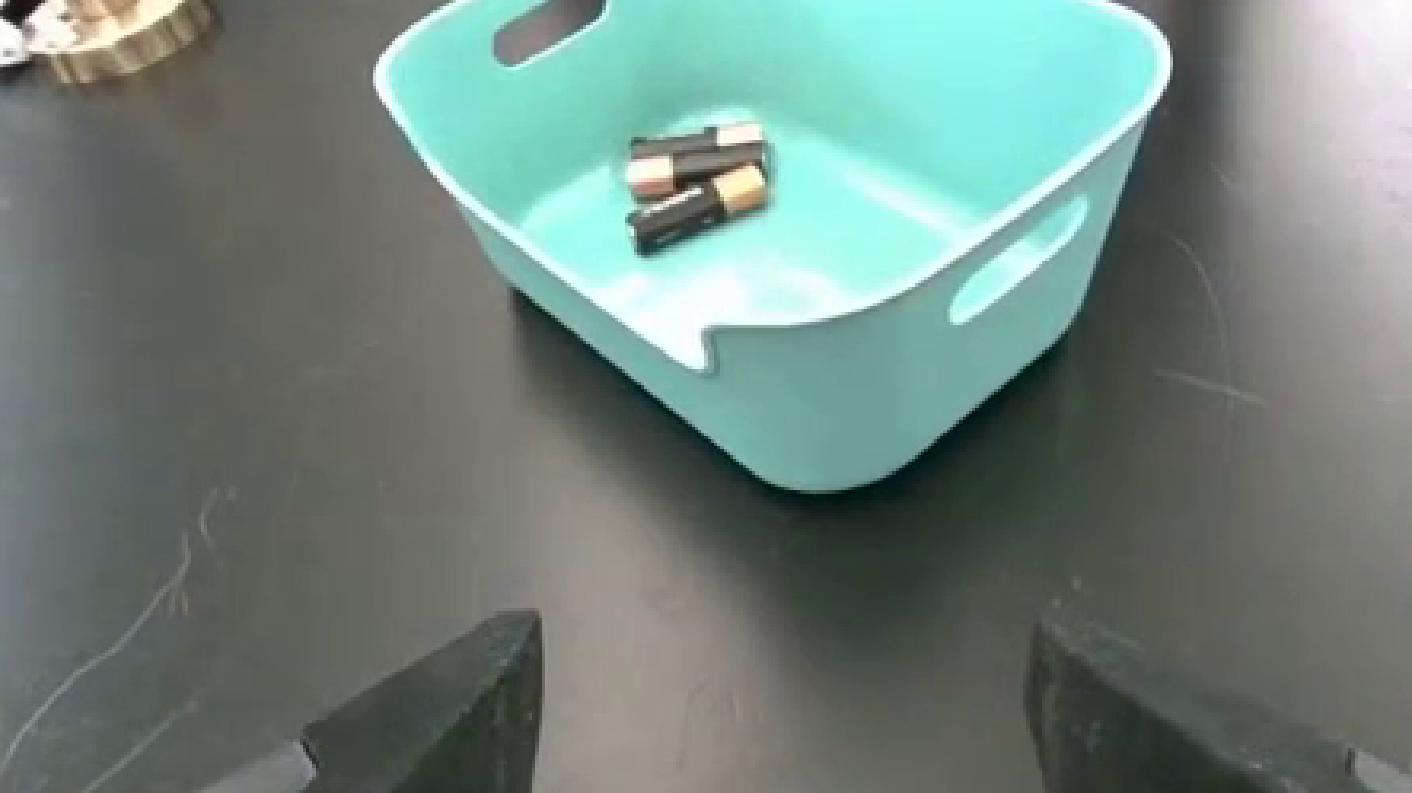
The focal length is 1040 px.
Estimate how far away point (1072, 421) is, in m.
0.32
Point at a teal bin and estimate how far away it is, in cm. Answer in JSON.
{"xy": [945, 81], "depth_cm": 36.0}
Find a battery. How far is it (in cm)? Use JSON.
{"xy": [725, 195], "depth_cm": 39.7}
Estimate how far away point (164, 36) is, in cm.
59.8
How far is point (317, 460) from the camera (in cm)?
35.5
